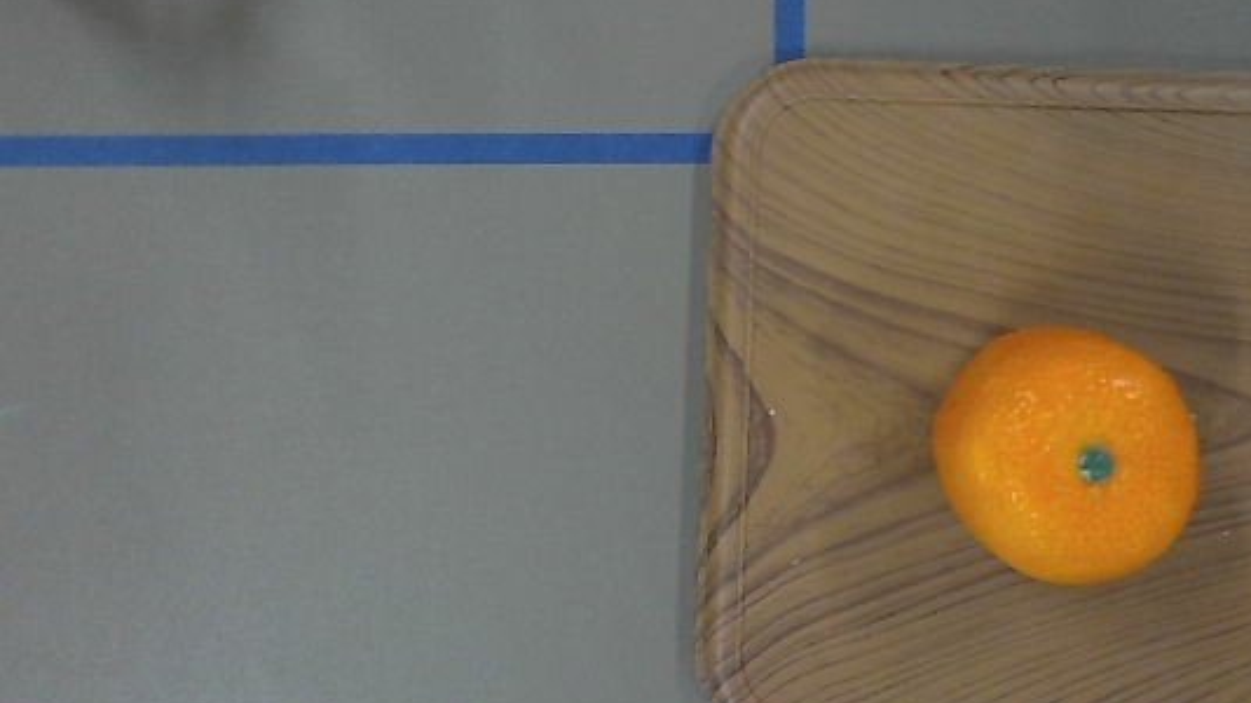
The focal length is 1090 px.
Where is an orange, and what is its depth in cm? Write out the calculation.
Pixel: (1064, 439)
Endpoints: (935, 455), (1198, 455)
Apparent size = 1198 - 935 = 263 px
Physical size: about 7.1 cm
Distance = focal length * physical size / apparent size = 1090 * 7.1 / 263 = 29.4 cm
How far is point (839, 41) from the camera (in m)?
0.354
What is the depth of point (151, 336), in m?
0.348
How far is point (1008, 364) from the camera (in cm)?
30.9
